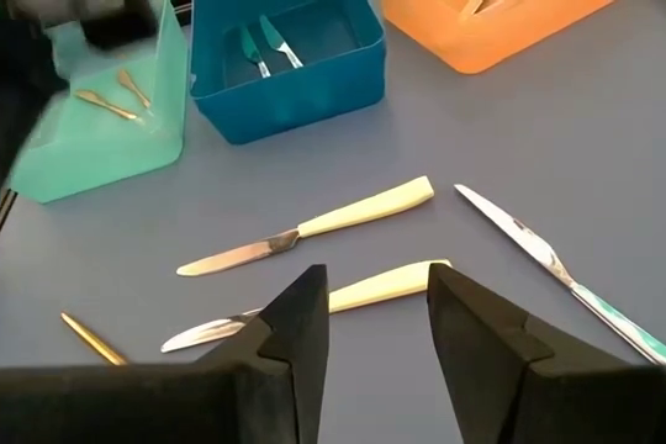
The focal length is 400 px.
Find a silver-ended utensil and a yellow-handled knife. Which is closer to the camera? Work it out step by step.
Silver-ended utensil: pixel (398, 199), depth ~ 31.6 cm
Yellow-handled knife: pixel (398, 283), depth ~ 27.5 cm
Compare the depths: 27.5 < 31.6
Closer to the camera: yellow-handled knife
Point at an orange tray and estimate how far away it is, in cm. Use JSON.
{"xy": [472, 31], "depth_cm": 36.3}
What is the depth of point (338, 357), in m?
0.265
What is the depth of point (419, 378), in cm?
24.7
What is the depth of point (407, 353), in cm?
25.7
